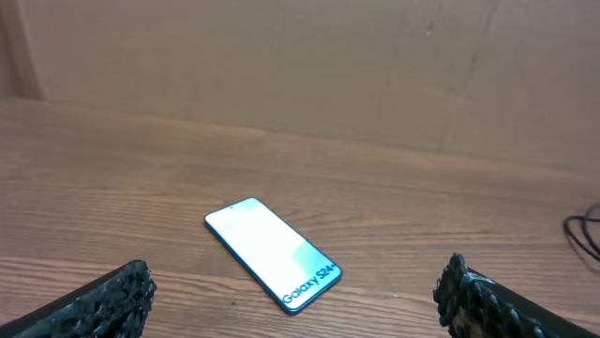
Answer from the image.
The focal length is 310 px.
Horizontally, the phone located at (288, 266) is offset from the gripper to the left.
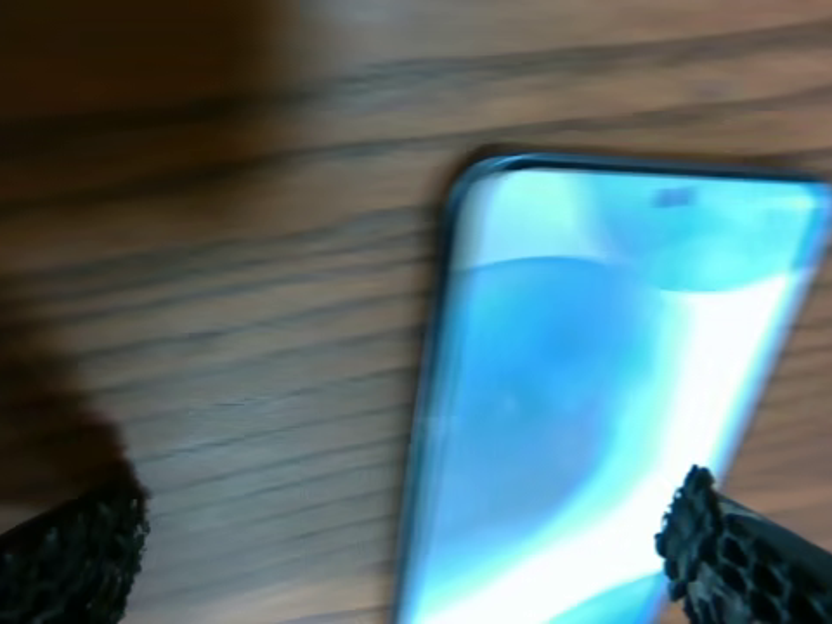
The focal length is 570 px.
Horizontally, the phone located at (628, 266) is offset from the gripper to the right.
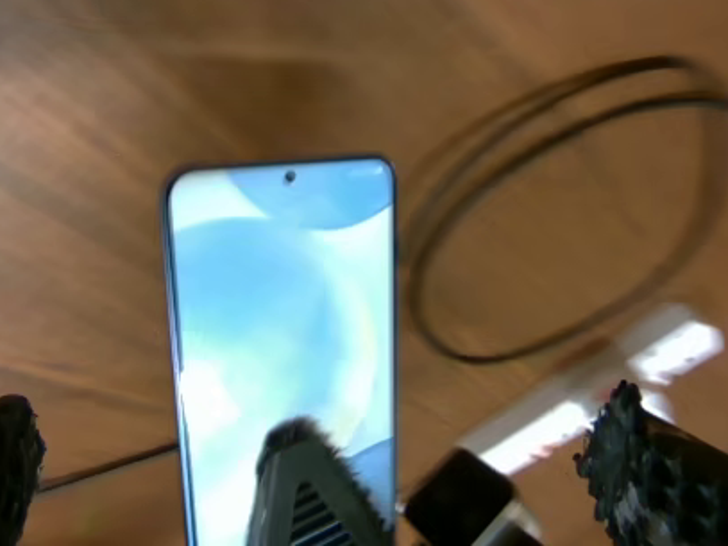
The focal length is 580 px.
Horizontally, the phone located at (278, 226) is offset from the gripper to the left.
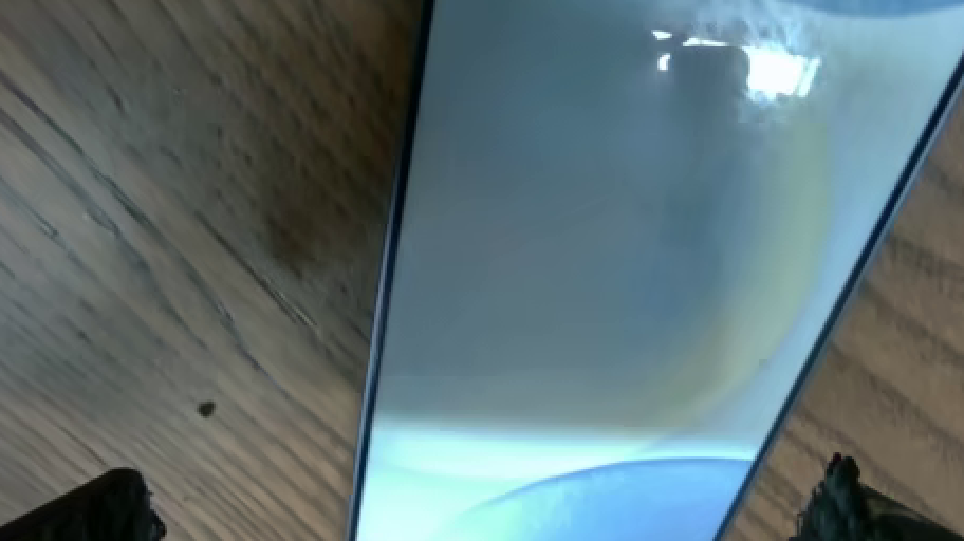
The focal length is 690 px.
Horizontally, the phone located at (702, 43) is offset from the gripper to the right.
